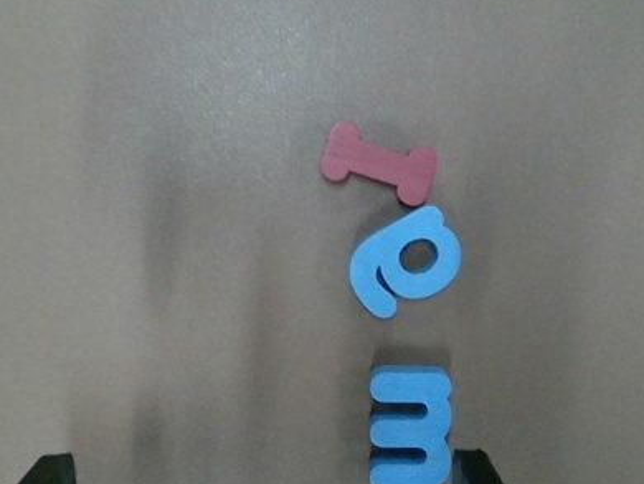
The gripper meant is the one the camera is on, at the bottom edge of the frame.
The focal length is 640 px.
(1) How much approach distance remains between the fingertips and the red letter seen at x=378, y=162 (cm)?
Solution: 2.9 cm
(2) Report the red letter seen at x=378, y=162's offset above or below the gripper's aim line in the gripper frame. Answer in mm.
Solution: up by 76 mm
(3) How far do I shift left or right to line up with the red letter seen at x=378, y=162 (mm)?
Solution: right by 32 mm
